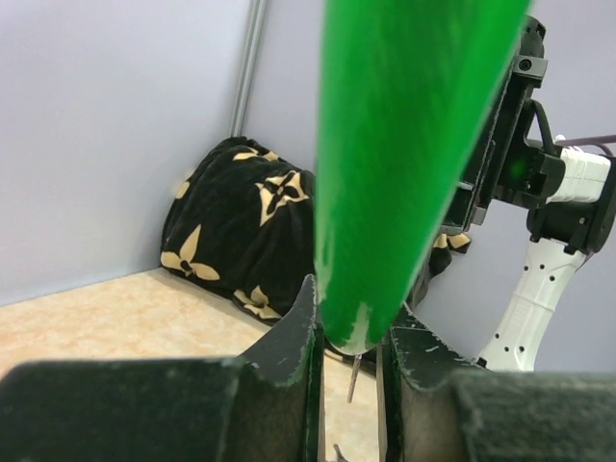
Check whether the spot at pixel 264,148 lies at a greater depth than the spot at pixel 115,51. Yes
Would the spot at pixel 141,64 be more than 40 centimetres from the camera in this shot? Yes
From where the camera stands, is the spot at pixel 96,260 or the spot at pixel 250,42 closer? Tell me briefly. The spot at pixel 96,260 is closest.
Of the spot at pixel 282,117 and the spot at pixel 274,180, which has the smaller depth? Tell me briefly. The spot at pixel 274,180 is closest.
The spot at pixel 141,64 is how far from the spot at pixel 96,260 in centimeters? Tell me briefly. I'd say 39.9 centimetres.
